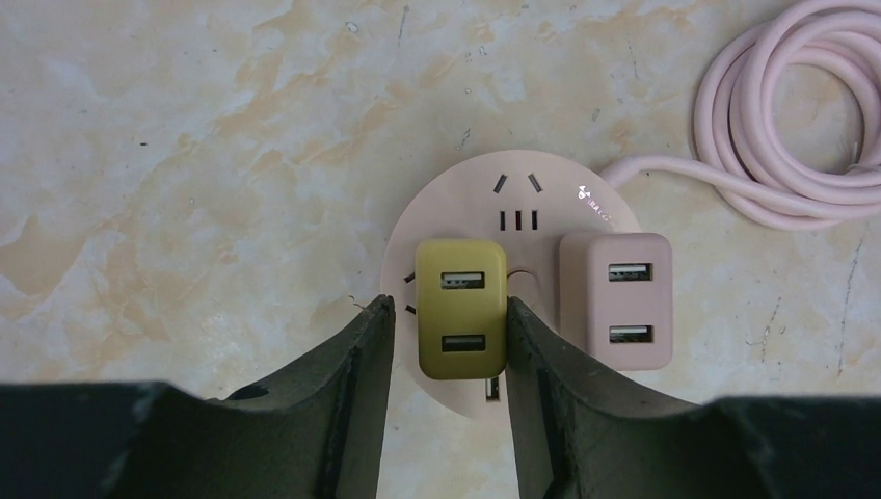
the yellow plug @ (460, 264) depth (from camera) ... 5 in
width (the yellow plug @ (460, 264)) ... 1 in
